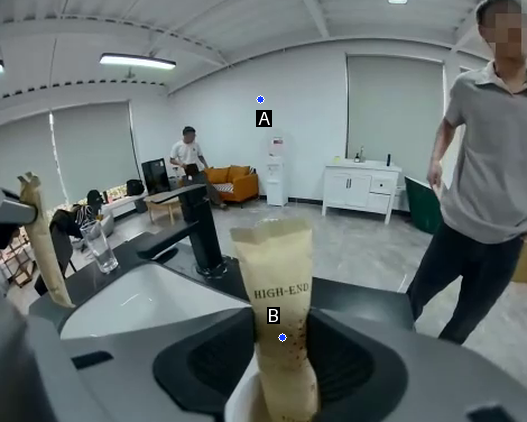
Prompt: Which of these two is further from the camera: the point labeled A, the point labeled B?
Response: The point labeled A.

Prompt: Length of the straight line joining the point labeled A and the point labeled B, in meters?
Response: 3.41 m.

